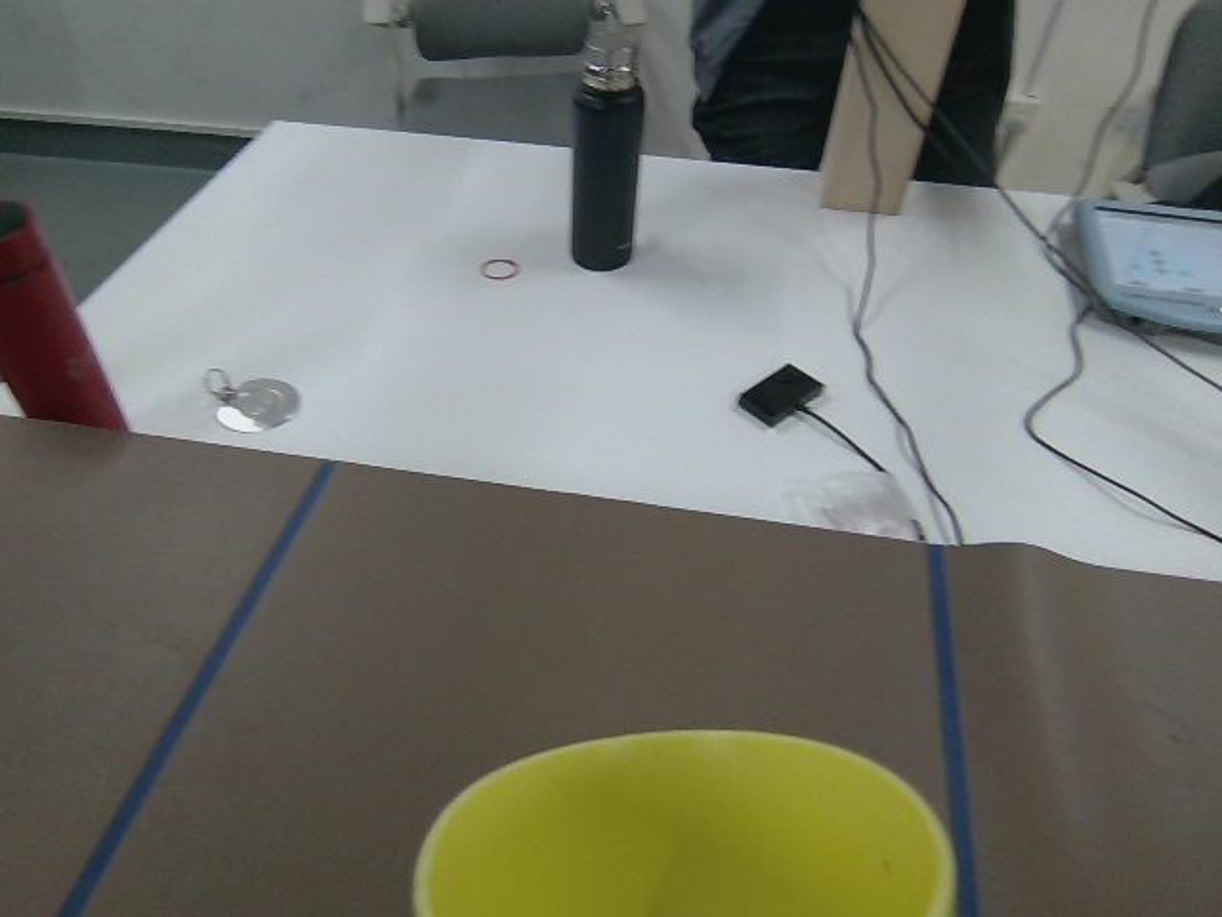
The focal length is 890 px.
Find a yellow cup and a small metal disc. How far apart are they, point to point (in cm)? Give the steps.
Yellow cup: pixel (655, 822), depth: about 15.9 cm
Small metal disc: pixel (260, 405), depth: about 67.8 cm
Offset in the image plane: about 29.6 cm
Depth offset = 67.8 - 15.9 = 51.9 cm
Distance = sqrt(offset in the image plane^2 + depth offset^2) = sqrt(29.6^2 + 51.9^2) = 59.7 cm
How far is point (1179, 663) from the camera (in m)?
0.484
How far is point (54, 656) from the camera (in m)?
0.505
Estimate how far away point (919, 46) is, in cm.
81.6
